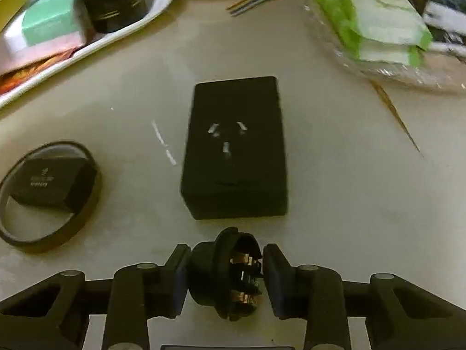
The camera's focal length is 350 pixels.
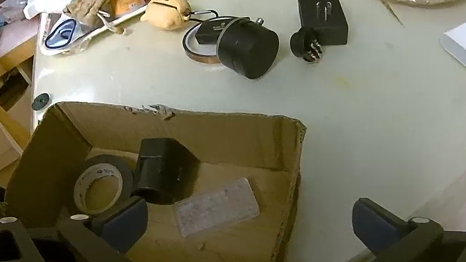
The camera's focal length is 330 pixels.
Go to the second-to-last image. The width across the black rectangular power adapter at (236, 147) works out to 5.3 cm.
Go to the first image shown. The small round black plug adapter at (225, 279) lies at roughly 11.8 cm from the camera.
